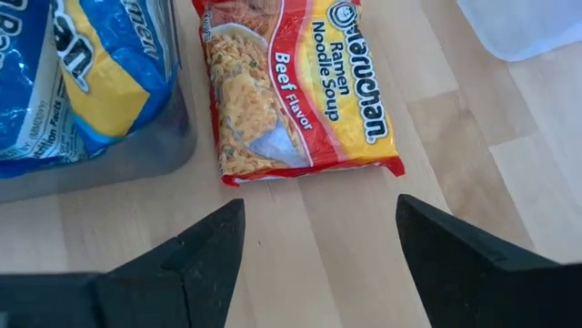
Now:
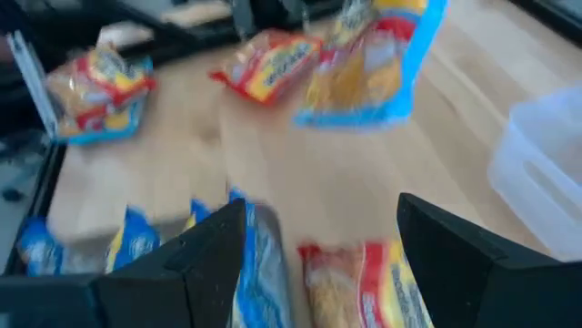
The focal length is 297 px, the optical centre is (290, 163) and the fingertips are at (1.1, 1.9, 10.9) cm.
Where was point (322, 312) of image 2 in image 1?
[221, 67]
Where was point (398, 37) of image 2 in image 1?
out of view
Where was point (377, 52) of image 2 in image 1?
out of view
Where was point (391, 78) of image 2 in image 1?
out of view
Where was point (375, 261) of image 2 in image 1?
[294, 19]
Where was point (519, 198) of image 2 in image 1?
out of view
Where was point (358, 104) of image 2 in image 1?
out of view
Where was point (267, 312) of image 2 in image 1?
out of view
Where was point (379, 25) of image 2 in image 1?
out of view
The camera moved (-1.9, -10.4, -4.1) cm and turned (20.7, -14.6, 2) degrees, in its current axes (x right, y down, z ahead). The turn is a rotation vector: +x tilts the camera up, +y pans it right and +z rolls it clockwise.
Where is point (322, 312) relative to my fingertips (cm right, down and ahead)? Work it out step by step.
Same point in image 1: (221, 67)
Lens distortion: small
With the camera's turn undone = (221, 67) rotated by (-20.7, 14.6, -2) degrees = (299, 180)
Shift in y = 180 − 312 = -132 px
Pixels from centre = 180 − 163 = 17 px
Depth = (focal length × move down − pixels from centre × move ahead) ÷ shift = (297 × (-10.4) − 17 × (-4.1)) ÷ (-132) = (-3088.8 − (-69.7)) ÷ (-132) = -3019.1 ÷ (-132) = 22.9 cm
Right of the camera = (x − centre x) × depth ÷ focal length = (322 − 290) × 22.9 ÷ 297 = 2.5 cm
Down from the camera = (y − centre y) × depth ÷ focal length = (312 − 163) × 22.9 ÷ 297 = 11.5 cm
From the fingertips = (right, down, depth) − fingertips = (2.5, 11.5, 22.9) − (1.1, 1.9, 10.9) = (1.4, 9.6, 12.0) cm
Between the fingers? no
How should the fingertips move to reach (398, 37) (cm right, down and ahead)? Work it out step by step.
Same point in image 1: out of view, so can't triangulate
Estimated depth ≈ 18.5 cm
Right of the camera = (x − centre x) × depth ÷ focal length = (398 − 290) × 18.5 ÷ 297 = 6.7 cm
Down from the camera = (y − centre y) × depth ÷ focal length = (37 − 163) × 18.5 ÷ 297 = -7.8 cm
From the fingertips = (right, down, depth) − fingertips = (6.7, -7.8, 18.5) − (1.1, 1.9, 10.9) = (5.6, -9.7, 7.6) cm
Between the fingers? no
